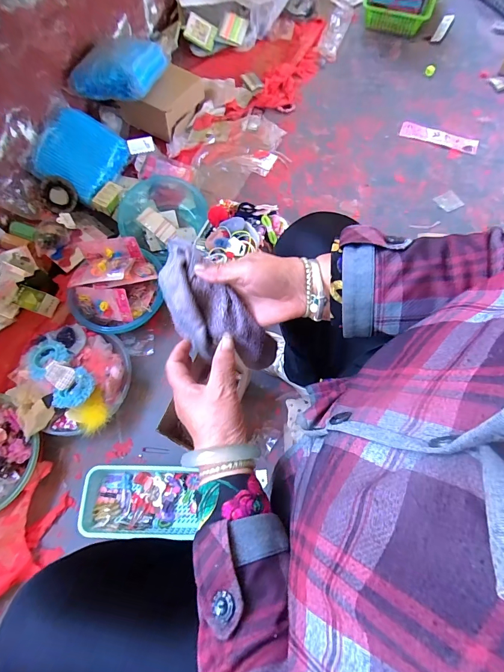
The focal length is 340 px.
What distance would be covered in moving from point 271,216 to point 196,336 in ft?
1.775

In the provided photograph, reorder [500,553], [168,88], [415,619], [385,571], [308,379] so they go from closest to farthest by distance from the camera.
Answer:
[500,553] → [415,619] → [385,571] → [308,379] → [168,88]

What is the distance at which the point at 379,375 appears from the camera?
0.258 meters

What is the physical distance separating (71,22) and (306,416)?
121.9 cm

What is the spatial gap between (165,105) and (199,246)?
53.0 cm

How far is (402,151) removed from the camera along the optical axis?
1.056 m

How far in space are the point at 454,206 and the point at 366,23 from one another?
90.2cm

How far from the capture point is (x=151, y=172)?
3.287 feet

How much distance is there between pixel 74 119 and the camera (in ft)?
3.076

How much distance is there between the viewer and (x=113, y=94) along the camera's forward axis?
37.95 inches

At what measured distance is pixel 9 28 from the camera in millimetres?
789

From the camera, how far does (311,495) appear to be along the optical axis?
0.225 metres

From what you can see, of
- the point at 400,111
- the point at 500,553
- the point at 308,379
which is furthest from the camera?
the point at 400,111

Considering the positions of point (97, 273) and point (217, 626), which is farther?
point (97, 273)

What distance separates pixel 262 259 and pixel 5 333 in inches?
31.47

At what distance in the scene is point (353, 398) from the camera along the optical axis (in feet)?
0.853

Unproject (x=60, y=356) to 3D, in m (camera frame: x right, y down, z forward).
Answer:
(-0.389, 0.042, 0.690)

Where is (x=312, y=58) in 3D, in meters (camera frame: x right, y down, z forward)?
(0.217, -0.999, 1.223)

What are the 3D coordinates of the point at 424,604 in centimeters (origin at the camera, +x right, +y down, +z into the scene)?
(6.6, 10.3, 13.1)

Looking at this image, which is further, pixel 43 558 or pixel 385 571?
pixel 43 558

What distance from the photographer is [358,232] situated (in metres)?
0.337

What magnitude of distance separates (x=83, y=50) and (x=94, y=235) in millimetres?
549

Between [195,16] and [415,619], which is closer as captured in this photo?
[415,619]
